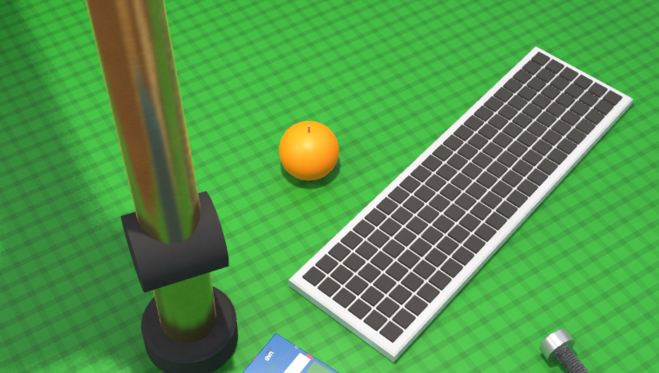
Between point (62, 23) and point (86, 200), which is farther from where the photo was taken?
point (62, 23)

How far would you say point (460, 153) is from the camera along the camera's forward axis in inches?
43.45

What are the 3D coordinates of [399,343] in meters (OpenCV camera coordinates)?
(0.065, 0.145, 0.959)

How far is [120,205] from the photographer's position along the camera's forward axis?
3.526ft

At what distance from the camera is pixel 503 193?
42.11 inches

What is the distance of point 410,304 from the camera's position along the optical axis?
0.983 metres

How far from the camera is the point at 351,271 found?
1009 millimetres

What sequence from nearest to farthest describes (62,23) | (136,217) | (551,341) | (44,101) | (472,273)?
(136,217) < (551,341) < (472,273) < (44,101) < (62,23)

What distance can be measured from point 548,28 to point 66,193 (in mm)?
598

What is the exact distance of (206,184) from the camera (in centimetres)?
109.4

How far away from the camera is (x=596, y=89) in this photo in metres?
1.166

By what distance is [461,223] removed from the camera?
1.044 m

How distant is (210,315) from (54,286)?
7.30 inches

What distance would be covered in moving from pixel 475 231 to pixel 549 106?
200 mm

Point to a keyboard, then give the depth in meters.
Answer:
(458, 202), 1.061 meters

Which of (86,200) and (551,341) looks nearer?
(551,341)

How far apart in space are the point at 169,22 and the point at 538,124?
0.456 metres

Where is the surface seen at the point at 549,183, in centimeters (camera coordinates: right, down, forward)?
(22.9, -0.3, 108.2)
